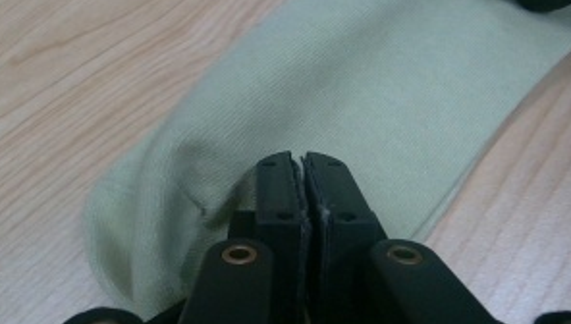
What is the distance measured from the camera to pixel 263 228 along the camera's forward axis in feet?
0.24

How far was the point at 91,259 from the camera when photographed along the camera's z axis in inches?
4.14

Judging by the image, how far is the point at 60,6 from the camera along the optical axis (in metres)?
0.14

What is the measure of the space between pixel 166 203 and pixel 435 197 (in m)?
0.07

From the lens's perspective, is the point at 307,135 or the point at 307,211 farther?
the point at 307,135

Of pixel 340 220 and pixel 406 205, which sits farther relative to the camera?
pixel 406 205

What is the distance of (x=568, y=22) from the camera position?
0.14m

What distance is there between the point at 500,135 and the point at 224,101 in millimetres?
83

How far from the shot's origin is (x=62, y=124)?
4.87 inches

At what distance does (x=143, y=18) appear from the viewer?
141 millimetres

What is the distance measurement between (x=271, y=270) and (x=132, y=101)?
0.09 m

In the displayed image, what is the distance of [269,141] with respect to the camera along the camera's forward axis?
0.10 meters

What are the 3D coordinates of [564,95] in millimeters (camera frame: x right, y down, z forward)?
(86, -20, 135)

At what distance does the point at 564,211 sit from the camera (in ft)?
0.39

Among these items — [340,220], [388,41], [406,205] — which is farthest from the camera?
[388,41]

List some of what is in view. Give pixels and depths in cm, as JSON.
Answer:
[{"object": "sock", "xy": [390, 70], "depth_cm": 11.7}]

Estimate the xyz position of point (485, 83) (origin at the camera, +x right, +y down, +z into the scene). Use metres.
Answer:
(0.055, -0.022, 0.121)

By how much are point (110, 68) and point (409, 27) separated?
9.3 centimetres
